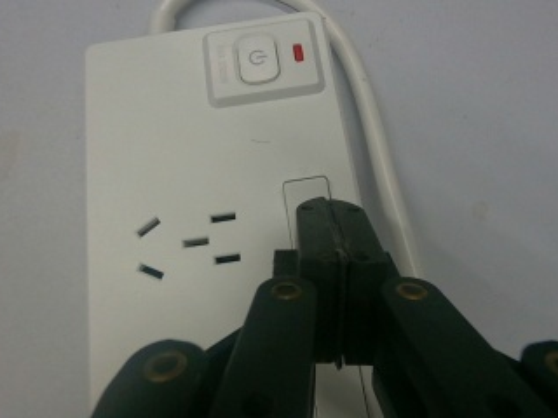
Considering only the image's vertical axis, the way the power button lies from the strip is up.
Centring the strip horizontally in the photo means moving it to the right.
